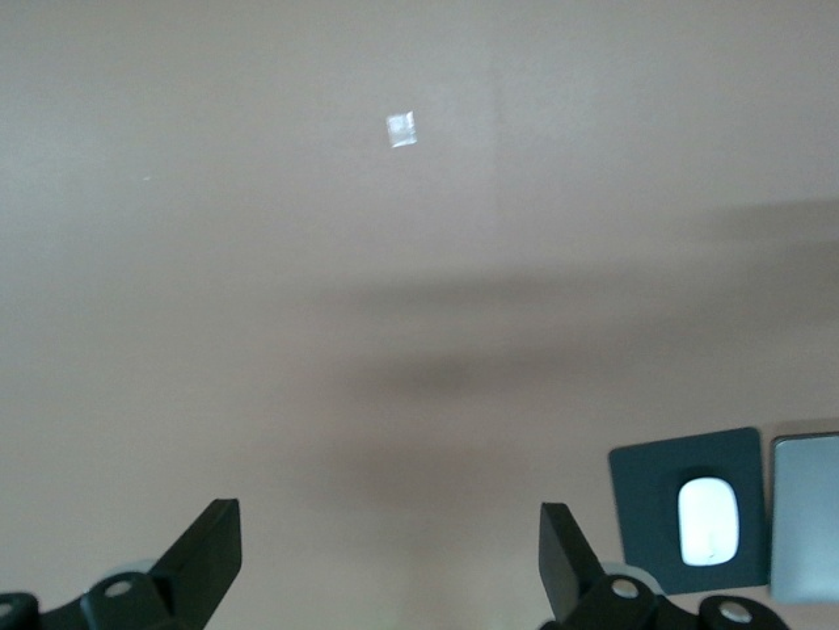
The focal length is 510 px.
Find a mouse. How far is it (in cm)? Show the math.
Location: (705, 520)
Opposite edges: (679, 521), (738, 521)
Span in pixels = 738 - 679 = 59 px
Real span: about 6.3 cm
Depth = focal length * real span / span in pixels = 510 * 6.3 / 59 = 54.5 cm
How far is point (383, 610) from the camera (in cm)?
65.8
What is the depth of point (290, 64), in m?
0.498
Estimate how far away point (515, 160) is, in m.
0.501
